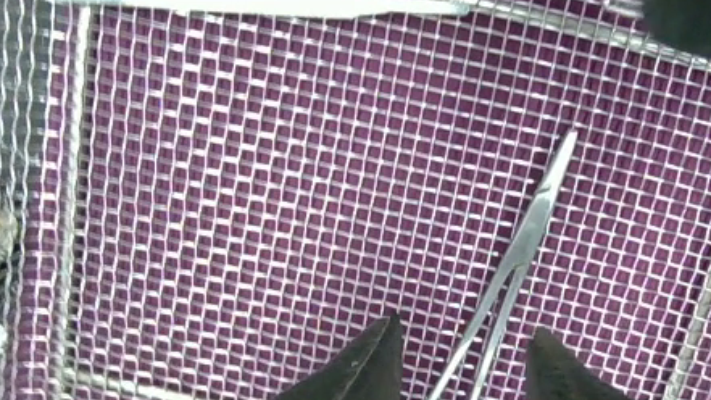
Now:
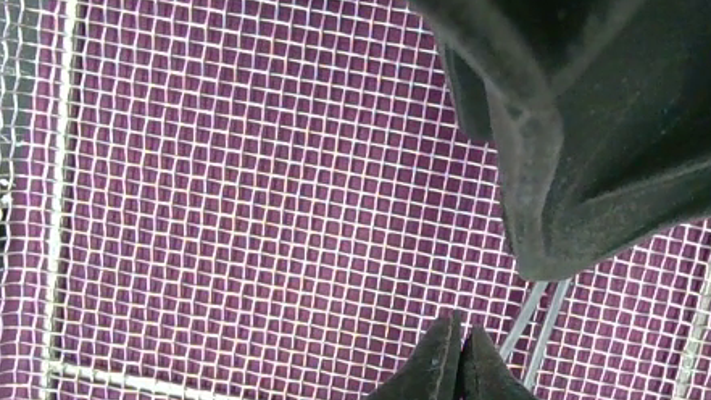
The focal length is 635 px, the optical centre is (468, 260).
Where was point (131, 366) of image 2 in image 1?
[142, 377]
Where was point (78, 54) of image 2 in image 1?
[90, 79]
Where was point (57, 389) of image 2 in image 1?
[71, 396]
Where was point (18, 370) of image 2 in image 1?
[33, 377]
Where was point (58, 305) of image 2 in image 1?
[72, 318]
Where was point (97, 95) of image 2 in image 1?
[109, 120]
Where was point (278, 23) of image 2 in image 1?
[289, 57]
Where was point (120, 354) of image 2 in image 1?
[131, 365]
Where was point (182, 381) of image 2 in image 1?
[192, 392]
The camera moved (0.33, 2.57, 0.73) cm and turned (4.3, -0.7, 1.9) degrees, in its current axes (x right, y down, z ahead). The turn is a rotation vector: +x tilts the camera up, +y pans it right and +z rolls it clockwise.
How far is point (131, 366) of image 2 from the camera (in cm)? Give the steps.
Match in image 1: (142, 377)
Lens distortion: small
Corrected for the turn = (142, 377) rotated by (-4.3, 0.7, -1.9) degrees = (151, 437)
Disparity in y = 437 - 366 = 71 px
Pixels from centre = 437 - 260 = 177 px
Depth = (focal length * move down - pixels from centre * move ahead) / disparity = (635 * 2.57 - 177 * 0.73) / 71 = (1631.95 - 129.21) / 71 = 1502.74 / 71 = 21.2 cm
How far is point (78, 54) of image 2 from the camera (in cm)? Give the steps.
Match in image 1: (90, 79)
Lens distortion: small
Corrected for the turn = (90, 79) rotated by (-4.3, 0.7, -1.9) degrees = (102, 143)
Disparity in y = 143 - 54 = 89 px
Pixels from centre = 143 - 260 = -117 px
Depth = (focal length * move down - pixels from centre * move ahead) / disparity = (635 * 2.57 - (-117) * 0.73) / 89 = (1631.95 - (-85.41)) / 89 = 1717.36 / 89 = 19.3 cm
